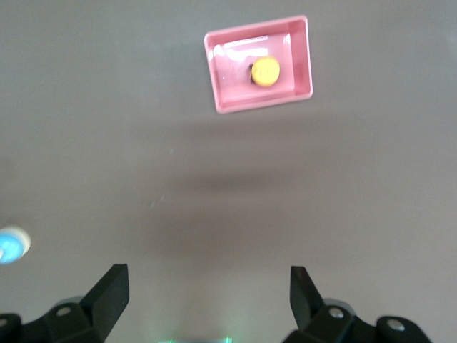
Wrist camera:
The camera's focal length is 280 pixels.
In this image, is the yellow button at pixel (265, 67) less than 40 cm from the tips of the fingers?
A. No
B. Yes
B
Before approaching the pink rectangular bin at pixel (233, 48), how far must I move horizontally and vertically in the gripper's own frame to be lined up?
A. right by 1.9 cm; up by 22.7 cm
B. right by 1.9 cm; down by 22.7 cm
A
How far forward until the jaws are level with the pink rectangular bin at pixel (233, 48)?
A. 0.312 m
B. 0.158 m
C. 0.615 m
A
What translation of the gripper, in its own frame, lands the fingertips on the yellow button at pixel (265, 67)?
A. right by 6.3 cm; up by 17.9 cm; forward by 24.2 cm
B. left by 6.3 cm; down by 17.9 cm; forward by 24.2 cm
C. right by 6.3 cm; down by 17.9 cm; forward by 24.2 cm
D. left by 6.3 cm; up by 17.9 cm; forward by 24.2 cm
A
